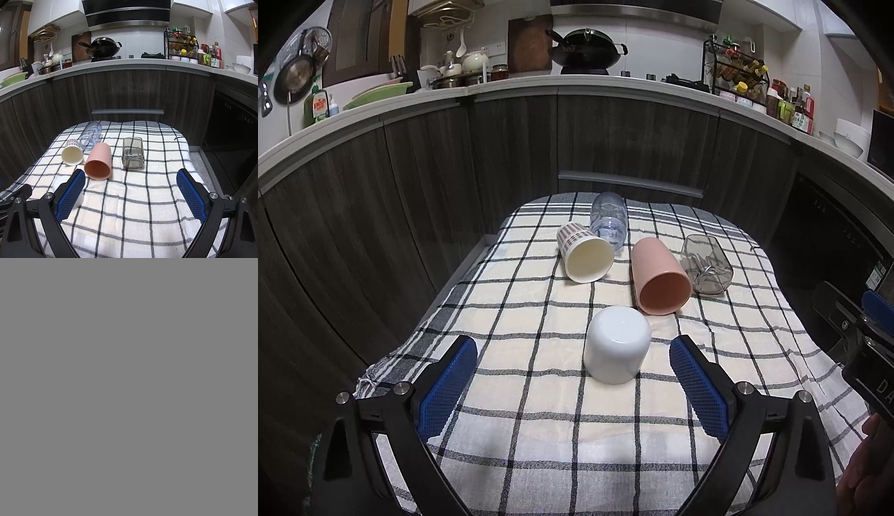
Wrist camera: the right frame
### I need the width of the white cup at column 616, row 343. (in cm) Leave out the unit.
6.1

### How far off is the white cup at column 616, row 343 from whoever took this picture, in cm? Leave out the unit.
21.1

